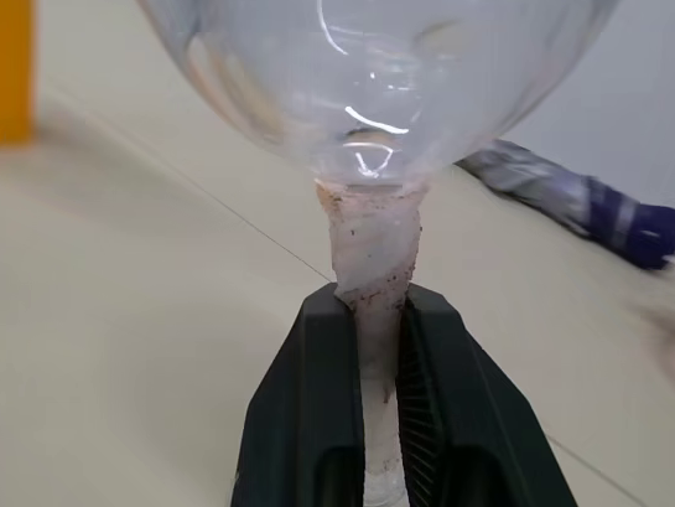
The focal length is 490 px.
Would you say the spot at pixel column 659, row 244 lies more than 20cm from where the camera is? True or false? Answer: True
